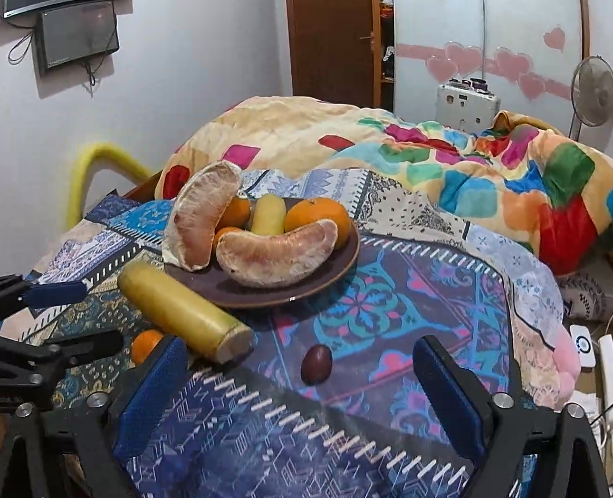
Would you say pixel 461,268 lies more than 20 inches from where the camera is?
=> no
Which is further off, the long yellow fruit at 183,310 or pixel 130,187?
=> pixel 130,187
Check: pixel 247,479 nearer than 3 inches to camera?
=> no
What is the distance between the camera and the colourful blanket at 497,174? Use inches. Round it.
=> around 22 inches
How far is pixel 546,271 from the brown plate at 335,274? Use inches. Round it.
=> around 17 inches
